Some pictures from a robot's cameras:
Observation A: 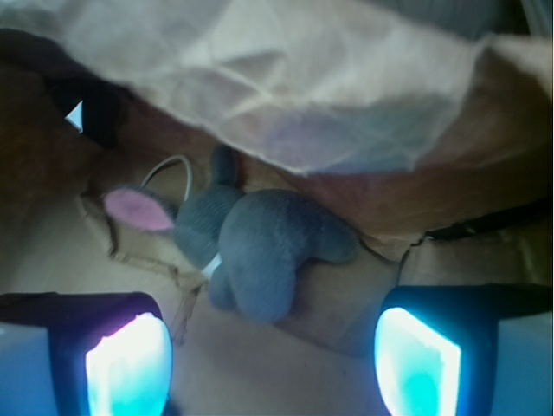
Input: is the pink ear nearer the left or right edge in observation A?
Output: Left
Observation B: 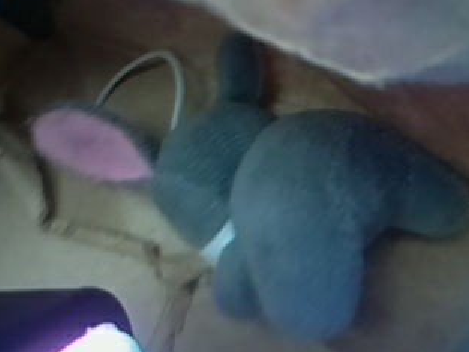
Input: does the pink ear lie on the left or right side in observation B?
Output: Left
